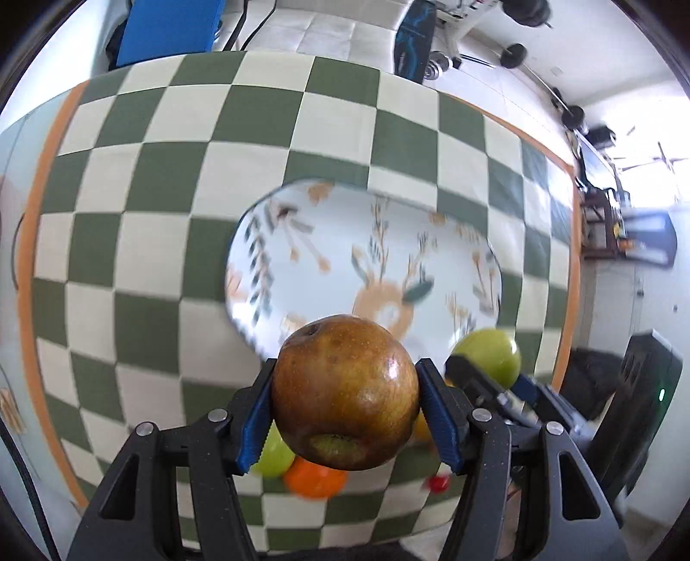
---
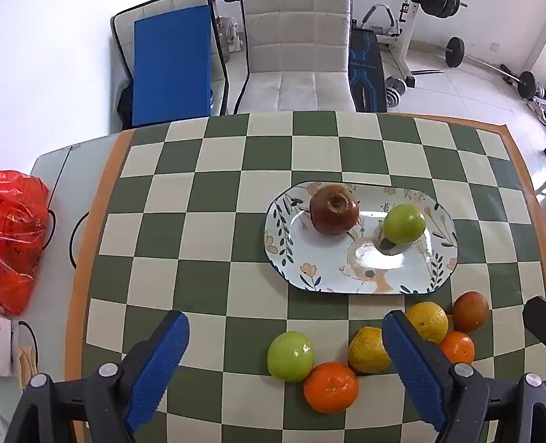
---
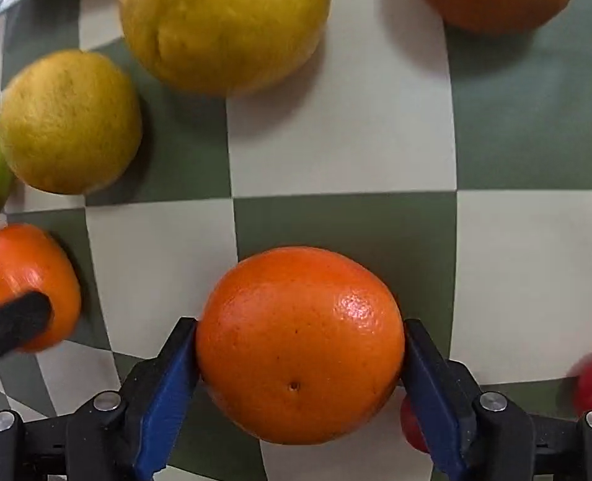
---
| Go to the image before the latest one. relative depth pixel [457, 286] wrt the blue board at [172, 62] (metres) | -0.461 |
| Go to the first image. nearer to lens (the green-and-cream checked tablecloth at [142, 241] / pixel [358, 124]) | green-and-cream checked tablecloth at [142, 241] |
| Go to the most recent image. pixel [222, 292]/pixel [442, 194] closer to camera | pixel [222, 292] |
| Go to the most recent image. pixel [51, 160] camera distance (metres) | 0.104 |
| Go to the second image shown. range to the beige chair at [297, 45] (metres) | 0.885 |
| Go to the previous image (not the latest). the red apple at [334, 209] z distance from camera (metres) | 0.322 |
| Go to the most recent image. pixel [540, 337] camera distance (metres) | 0.117 |
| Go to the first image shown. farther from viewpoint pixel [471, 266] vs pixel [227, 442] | pixel [471, 266] |
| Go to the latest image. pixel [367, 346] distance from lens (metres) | 0.086 |
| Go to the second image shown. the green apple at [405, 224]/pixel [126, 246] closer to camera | green apple at [405, 224] |
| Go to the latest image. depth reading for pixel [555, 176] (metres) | 0.105 |
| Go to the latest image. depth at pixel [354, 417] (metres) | 0.089 |
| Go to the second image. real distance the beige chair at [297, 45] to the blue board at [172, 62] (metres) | 0.463 |
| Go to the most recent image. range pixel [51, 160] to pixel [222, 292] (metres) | 0.073 |
